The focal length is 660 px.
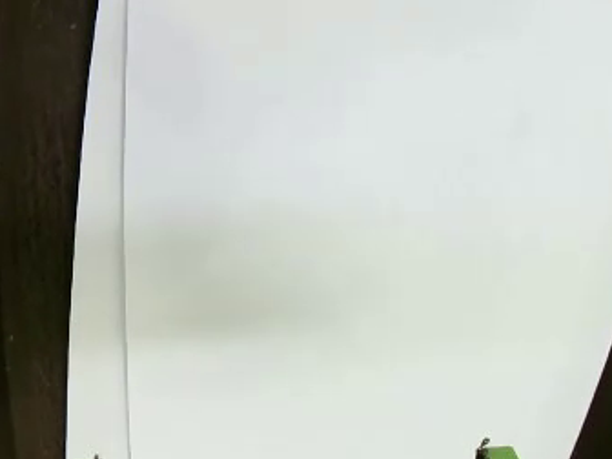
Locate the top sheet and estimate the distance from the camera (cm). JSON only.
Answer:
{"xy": [387, 237], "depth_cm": 21.3}

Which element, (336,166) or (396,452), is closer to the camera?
(336,166)

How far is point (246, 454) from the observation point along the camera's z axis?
0.224 metres

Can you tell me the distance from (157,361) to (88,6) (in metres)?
0.107

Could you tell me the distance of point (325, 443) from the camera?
0.778 feet

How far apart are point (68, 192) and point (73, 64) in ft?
0.112

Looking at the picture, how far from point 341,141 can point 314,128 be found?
0.010m

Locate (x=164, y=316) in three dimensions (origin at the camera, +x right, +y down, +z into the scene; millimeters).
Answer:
(-42, 26, 192)

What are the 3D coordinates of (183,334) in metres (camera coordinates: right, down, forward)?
(-0.038, 0.032, 0.197)

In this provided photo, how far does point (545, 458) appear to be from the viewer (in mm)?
302

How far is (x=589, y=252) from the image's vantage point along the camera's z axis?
10.06 inches

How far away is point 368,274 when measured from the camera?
215mm

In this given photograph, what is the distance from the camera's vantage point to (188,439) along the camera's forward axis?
0.697ft

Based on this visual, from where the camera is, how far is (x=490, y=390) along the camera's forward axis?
0.862 ft

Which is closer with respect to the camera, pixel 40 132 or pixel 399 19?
pixel 40 132

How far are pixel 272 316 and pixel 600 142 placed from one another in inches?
5.60

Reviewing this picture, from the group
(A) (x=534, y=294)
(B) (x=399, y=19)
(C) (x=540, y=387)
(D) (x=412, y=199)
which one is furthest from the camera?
(C) (x=540, y=387)

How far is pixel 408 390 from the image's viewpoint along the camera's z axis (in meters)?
0.243
